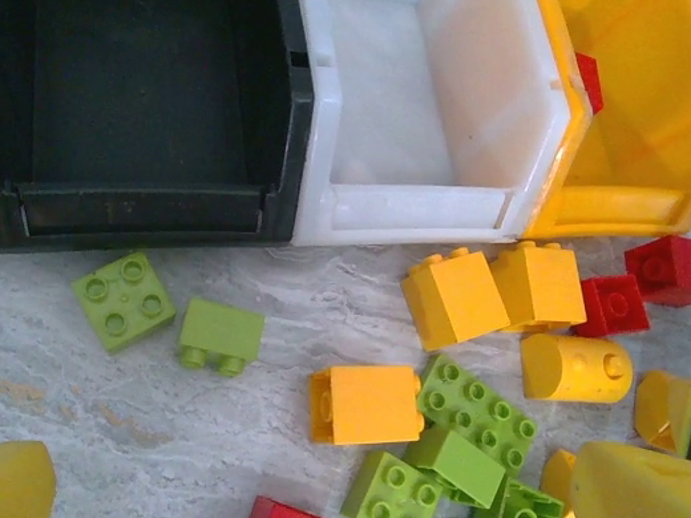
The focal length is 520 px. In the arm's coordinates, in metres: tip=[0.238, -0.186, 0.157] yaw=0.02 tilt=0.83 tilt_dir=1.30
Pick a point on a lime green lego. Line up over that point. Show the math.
Lime green lego: at (125, 300)
Going straight down, the gripper lands at: (209, 463)
Error right in the picture ≈ -0.041 m
Error up in the picture ≈ 0.063 m
Picture right, in the arm's axes = (cos(yaw), sin(yaw)) = (cos(0.02), sin(0.02)) = (1.000, 0.020)
Picture up, in the arm's axes = (-sin(yaw), cos(yaw)) = (-0.020, 1.000)
Move = error right × picture right + error up × picture up = -0.041 × (1.000, 0.020) + 0.063 × (-0.020, 1.000) = (-0.042, 0.062) m
Goal = tip + move = (0.238, -0.186) + (-0.042, 0.062) = (0.196, -0.124) m
Length of the move = √((-0.042)² + 0.062²) = 0.075 m
Lined up to begin with (within 0.02 m)? 0.075 ≥ 0.02, so no
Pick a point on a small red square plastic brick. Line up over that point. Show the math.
Small red square plastic brick: at (677, 271)
Going straight down, the gripper lands at: (209, 463)
Error right in the picture ≈ 0.250 m
Error up in the picture ≈ 0.101 m
Picture right, in the arm's axes = (cos(yaw), sin(yaw)) = (cos(0.02), sin(0.02)) = (1.000, 0.020)
Picture up, in the arm's axes = (-sin(yaw), cos(yaw)) = (-0.020, 1.000)
Move = error right × picture right + error up × picture up = 0.250 × (1.000, 0.020) + 0.101 × (-0.020, 1.000) = (0.248, 0.106) m
Goal = tip + move = (0.238, -0.186) + (0.248, 0.106) = (0.486, -0.080) m
Length of the move = √(0.248² + 0.106²) = 0.270 m
Lined up to begin with (within 0.02 m)? 0.270 ≥ 0.02, so no
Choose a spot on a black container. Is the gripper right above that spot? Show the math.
Black container: at (130, 92)
Going straight down, the gripper lands at: (209, 463)
Error right in the picture ≈ -0.052 m
Error up in the picture ≈ 0.173 m
Picture right, in the arm's axes = (cos(yaw), sin(yaw)) = (cos(0.02), sin(0.02)) = (1.000, 0.020)
Picture up, in the arm's axes = (-sin(yaw), cos(yaw)) = (-0.020, 1.000)
Move = error right × picture right + error up × picture up = -0.052 × (1.000, 0.020) + 0.173 × (-0.020, 1.000) = (-0.055, 0.172) m
Goal = tip + move = (0.238, -0.186) + (-0.055, 0.172) = (0.183, -0.014) m
Length of the move = √((-0.055)² + 0.172²) = 0.181 m
Lined up (within 0.02 m)? 0.181 ≥ 0.02, so no
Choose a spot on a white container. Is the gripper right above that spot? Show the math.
White container: at (440, 122)
Going straight down, the gripper lands at: (209, 463)
Error right in the picture ≈ 0.123 m
Error up in the picture ≈ 0.191 m
Picture right, in the arm's axes = (cos(yaw), sin(yaw)) = (cos(0.02), sin(0.02)) = (1.000, 0.020)
Picture up, in the arm's axes = (-sin(yaw), cos(yaw)) = (-0.020, 1.000)
Move = error right × picture right + error up × picture up = 0.123 × (1.000, 0.020) + 0.191 × (-0.020, 1.000) = (0.119, 0.193) m
Goal = tip + move = (0.238, -0.186) + (0.119, 0.193) = (0.357, 0.007) m
Length of the move = √(0.119² + 0.193²) = 0.227 m
Lined up (within 0.02 m)? 0.227 ≥ 0.02, so no
